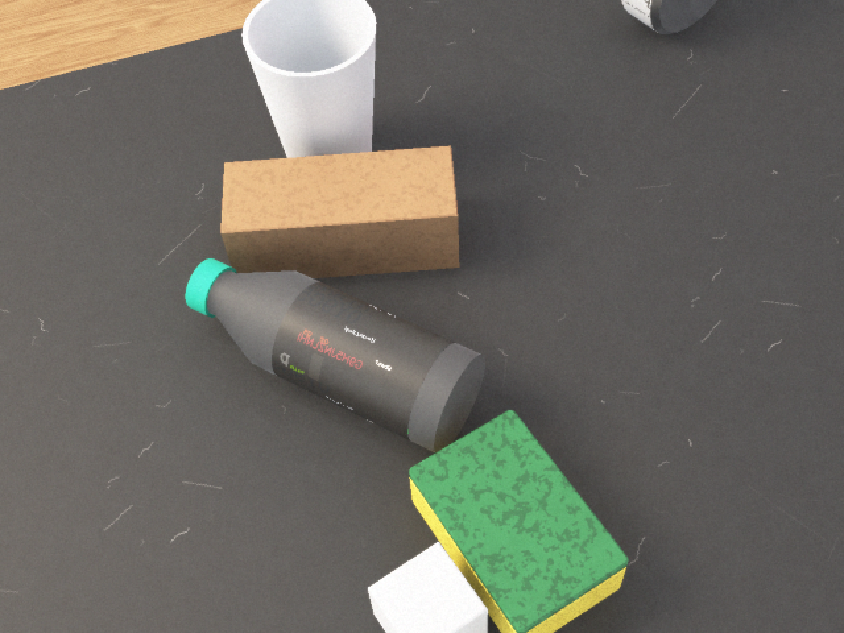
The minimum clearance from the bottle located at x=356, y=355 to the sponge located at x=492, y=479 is 6 millimeters.
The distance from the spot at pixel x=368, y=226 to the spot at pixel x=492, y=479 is 161 millimeters.
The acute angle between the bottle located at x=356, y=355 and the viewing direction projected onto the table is 57°.
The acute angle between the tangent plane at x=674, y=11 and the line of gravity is 0°.
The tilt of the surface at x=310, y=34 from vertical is 6°.
